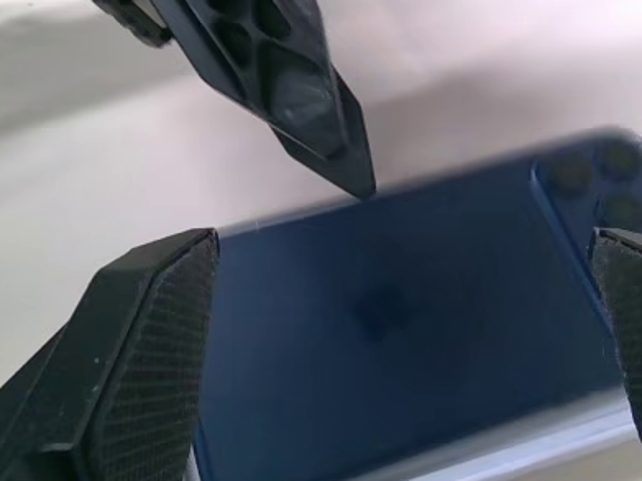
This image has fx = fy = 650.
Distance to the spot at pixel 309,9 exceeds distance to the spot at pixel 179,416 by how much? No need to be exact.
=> 5 cm
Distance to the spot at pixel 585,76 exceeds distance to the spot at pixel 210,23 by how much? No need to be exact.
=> 13 cm
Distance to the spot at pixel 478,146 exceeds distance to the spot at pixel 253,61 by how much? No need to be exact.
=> 11 cm
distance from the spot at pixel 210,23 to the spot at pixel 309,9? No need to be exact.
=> 2 cm
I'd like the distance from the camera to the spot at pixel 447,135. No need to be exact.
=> 25 cm
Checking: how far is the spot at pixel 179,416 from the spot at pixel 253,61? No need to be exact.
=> 8 cm
